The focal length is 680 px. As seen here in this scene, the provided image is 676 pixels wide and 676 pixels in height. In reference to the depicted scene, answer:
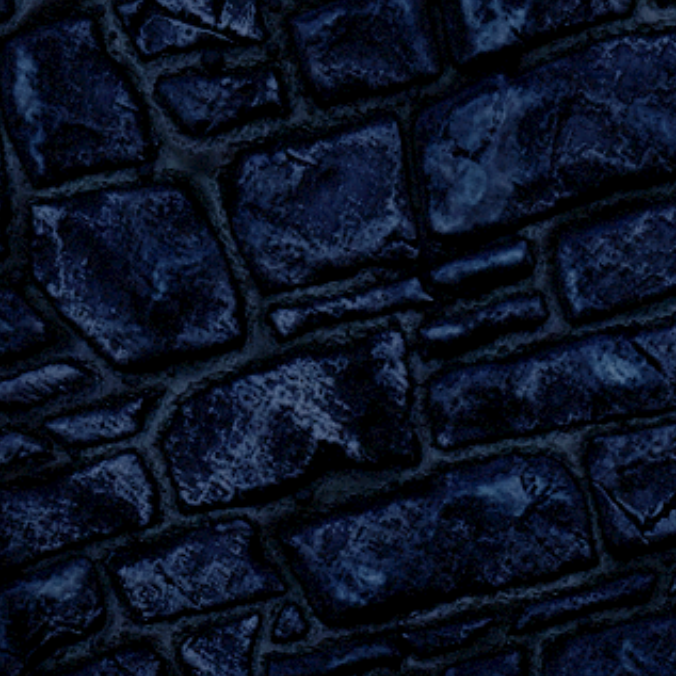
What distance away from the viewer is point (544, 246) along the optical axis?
2846 millimetres

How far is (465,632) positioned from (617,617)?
661mm

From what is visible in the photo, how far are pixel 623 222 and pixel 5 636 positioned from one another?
3091 mm

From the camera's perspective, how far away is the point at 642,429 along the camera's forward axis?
2.95 metres

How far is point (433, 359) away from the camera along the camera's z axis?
2.88m

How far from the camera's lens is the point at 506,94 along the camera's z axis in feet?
9.10

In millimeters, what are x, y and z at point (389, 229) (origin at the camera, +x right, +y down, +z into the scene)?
(198, -435, 2817)

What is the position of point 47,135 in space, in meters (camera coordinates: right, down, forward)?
(-1.18, -0.82, 2.73)

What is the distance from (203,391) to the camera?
2865 millimetres

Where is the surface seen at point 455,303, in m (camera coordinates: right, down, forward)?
(0.47, -0.13, 2.86)

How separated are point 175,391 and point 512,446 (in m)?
1.45

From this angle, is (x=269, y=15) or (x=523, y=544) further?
(x=523, y=544)

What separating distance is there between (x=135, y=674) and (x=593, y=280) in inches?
104

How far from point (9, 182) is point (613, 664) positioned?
3326 millimetres

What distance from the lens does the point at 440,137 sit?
9.13 feet

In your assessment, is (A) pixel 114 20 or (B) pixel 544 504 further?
(B) pixel 544 504

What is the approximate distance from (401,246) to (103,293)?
1254 millimetres

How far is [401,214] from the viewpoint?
9.22 feet

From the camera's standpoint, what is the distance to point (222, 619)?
118 inches

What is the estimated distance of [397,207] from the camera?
2809 mm

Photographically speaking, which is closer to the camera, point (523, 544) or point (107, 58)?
point (107, 58)
